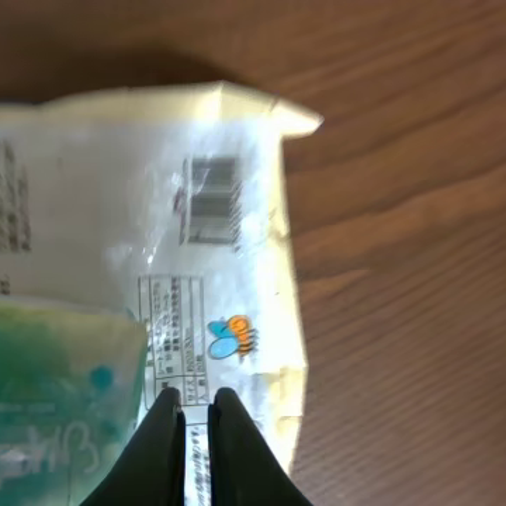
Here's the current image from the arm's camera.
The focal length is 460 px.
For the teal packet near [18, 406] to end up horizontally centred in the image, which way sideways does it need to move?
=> Right
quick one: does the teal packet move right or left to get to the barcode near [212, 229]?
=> Right
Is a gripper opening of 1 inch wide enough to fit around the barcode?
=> Yes
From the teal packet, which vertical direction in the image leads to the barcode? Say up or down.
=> Up
